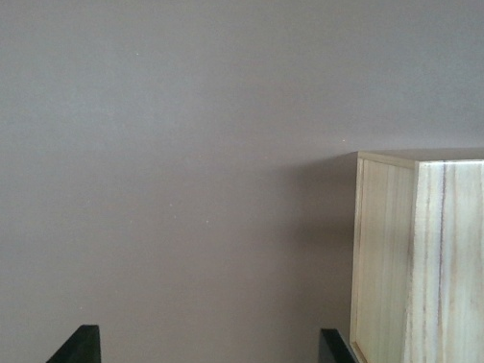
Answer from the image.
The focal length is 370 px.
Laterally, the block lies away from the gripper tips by 257 mm right.
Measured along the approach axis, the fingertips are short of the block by 261 mm.
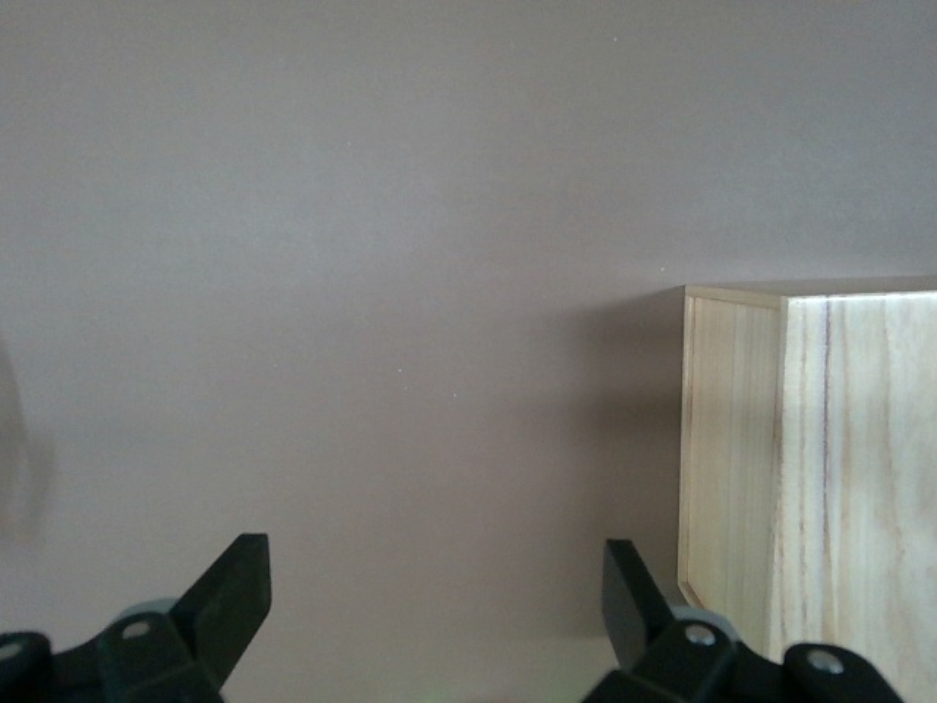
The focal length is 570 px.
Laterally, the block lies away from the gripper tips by 253 mm right.
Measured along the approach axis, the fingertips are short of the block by 242 mm.
